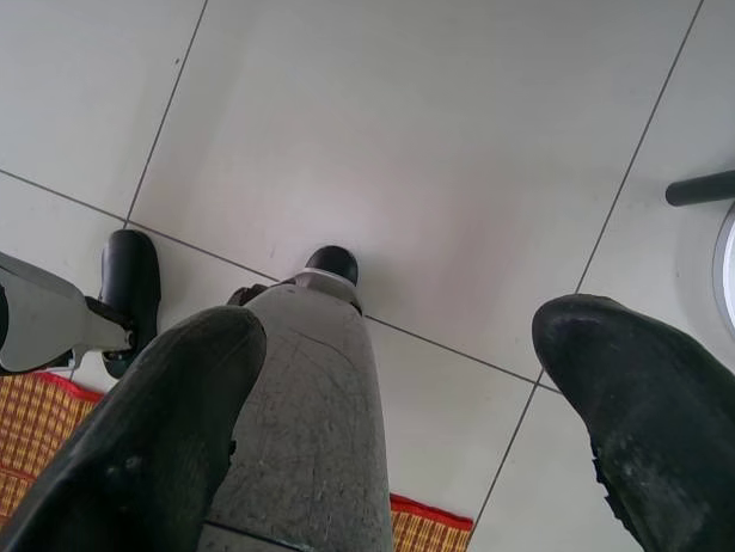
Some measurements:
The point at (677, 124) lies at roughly 59.4 centimetres from the camera.
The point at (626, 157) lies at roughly 59.2 centimetres from the camera.
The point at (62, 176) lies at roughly 59.5 centimetres from the camera.
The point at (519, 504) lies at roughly 62.6 centimetres from the camera.
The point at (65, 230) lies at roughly 59.4 centimetres from the camera.
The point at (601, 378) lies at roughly 8.0 centimetres from the camera.
